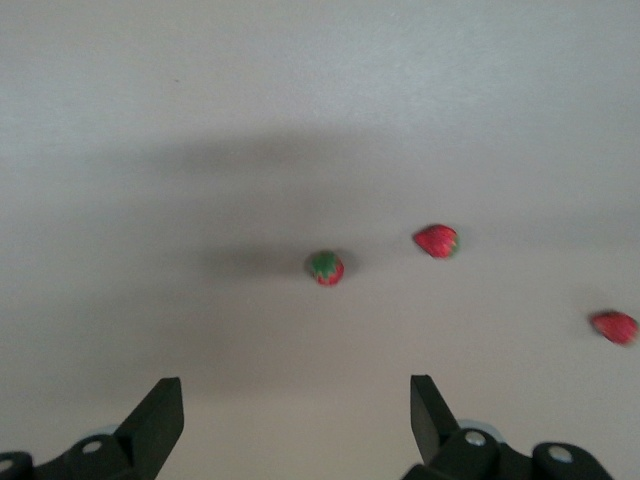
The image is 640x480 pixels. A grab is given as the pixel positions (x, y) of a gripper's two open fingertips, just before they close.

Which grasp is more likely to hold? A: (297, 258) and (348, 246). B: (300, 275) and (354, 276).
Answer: B

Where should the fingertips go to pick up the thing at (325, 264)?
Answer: [[326, 301], [330, 233]]

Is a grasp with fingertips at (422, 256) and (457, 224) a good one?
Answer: Yes

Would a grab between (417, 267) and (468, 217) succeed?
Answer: Yes

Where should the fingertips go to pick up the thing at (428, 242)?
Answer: [[422, 261], [458, 219]]

